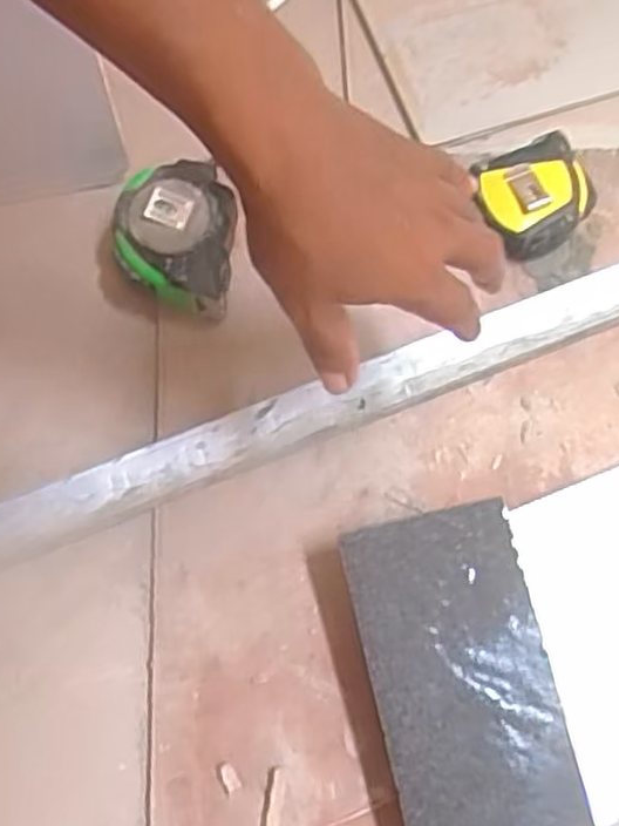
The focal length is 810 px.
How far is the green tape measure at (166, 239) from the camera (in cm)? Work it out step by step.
Opposite edges: (179, 159), (179, 309)
True size ≈ 9.7 cm
Apparent size = 309 − 159 = 150 px
Distance from the camera = focal length × true size / apparent size = 810 × 9.7 / 150 = 52.4 cm
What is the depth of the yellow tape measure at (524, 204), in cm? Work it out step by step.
Opposite edges: (505, 152), (554, 251)
True size ≈ 7.3 cm
Apparent size = √((554 − 505)² + (251 − 152)²) = 110 px
Distance from the camera = focal length × true size / apparent size = 810 × 7.3 / 110 = 53.8 cm
